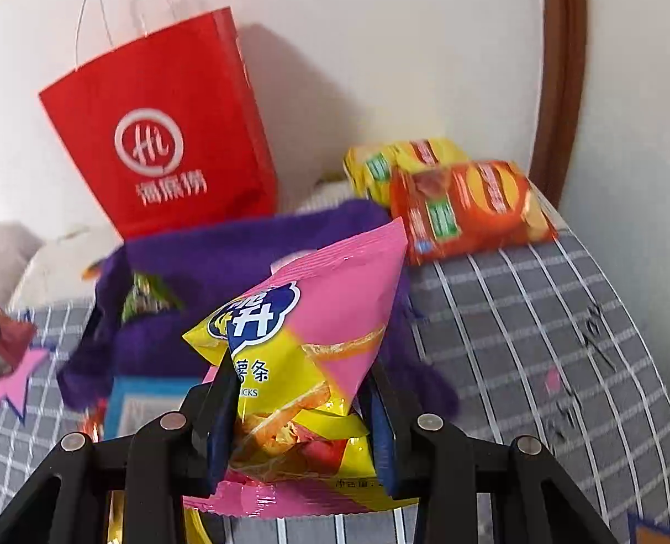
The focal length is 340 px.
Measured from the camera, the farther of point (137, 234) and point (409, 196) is point (137, 234).
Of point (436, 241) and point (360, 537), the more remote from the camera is point (436, 241).
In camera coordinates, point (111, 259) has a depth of 37 centimeters.
